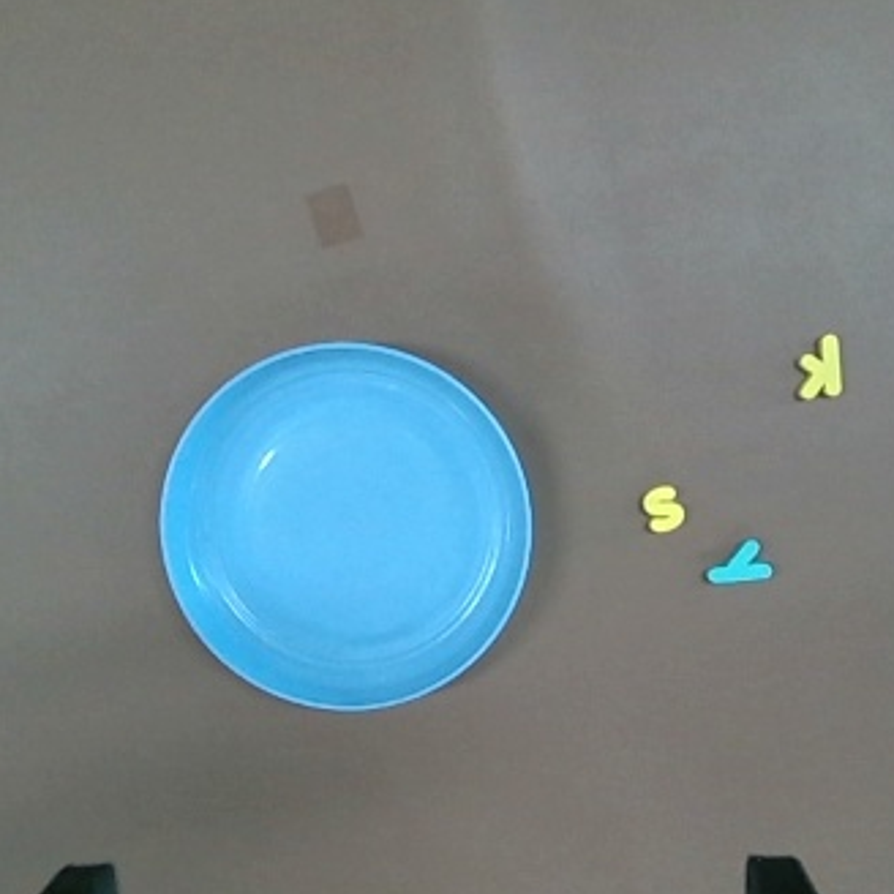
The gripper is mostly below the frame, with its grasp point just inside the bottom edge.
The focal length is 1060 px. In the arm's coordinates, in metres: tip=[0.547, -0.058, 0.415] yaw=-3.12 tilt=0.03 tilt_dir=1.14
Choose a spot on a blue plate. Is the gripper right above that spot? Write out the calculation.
Blue plate: at (347, 508)
Where the gripper would land: (497, 506)
Gap right in the image ≈ -0.082 m
Gap up in the image ≈ 0.001 m
Image right, in the arm's axes = (cos(yaw), sin(yaw)) = (cos(-3.12), sin(-3.12)) = (-1.000, -0.022)
Image up, in the arm's axes = (-sin(yaw), cos(yaw)) = (0.022, -1.000)
Move = gap right * image right + gap up * image up = -0.082 * (-1.000, -0.022) + 0.001 * (0.022, -1.000) = (0.082, 0.001) m
Goal = tip + move = (0.547, -0.058) + (0.082, 0.001) = (0.629, -0.057) m
Length of the move = sqrt(0.082^2 + 0.001^2) = 0.082 m
Lined up (within 0.02 m)? 0.082 >= 0.02, so no
